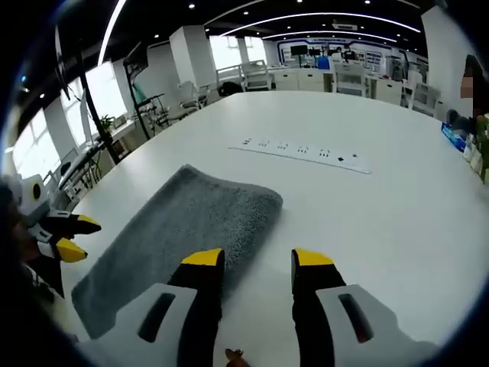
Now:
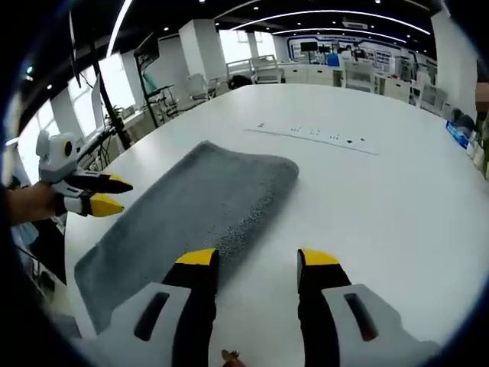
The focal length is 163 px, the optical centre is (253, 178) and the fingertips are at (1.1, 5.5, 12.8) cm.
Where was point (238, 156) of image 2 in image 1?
[220, 183]
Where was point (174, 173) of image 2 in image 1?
[155, 203]
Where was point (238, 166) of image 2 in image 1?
[220, 195]
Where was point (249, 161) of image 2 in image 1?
[231, 190]
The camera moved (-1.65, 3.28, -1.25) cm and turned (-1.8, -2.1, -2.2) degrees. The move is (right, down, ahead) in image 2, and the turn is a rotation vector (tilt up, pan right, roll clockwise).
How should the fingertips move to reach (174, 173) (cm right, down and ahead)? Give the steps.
Match in image 1: (155, 203)
Lens distortion: too large to triangulate
Estimated depth ≈ 23.6 cm
Right of the camera ≈ -12.4 cm
Down from the camera ≈ -0.8 cm
Offset = (right, down, depth) - fingertips = (-12.4, -0.8, 23.6) - (1.1, 5.5, 12.8) = (-13.5, -6.3, 10.8) cm
If I closed now, would that point be between the fingertips? no
